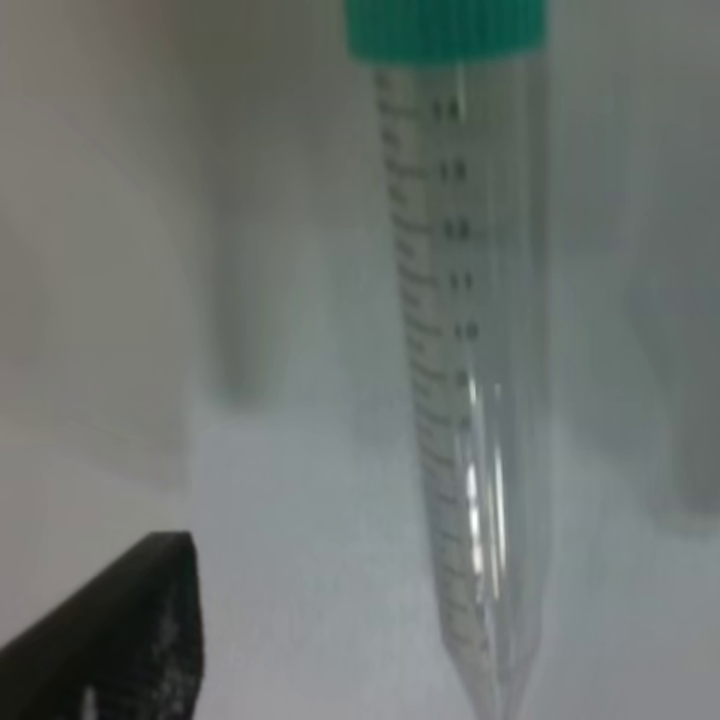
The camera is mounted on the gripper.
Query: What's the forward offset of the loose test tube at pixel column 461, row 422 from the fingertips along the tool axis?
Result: 1.8 centimetres.
